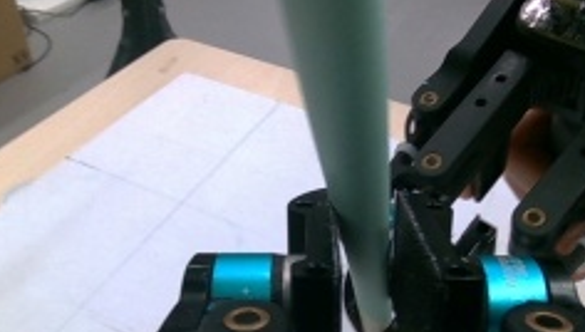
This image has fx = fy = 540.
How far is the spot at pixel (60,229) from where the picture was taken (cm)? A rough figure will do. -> 45 centimeters.
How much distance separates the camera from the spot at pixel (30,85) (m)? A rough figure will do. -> 1.77 meters.
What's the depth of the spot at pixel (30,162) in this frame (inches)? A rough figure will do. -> 21 inches.
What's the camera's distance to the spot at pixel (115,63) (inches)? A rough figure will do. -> 58 inches.
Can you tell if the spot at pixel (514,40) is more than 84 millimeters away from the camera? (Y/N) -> Y.
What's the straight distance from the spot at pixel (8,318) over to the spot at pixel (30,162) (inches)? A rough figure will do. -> 7 inches.
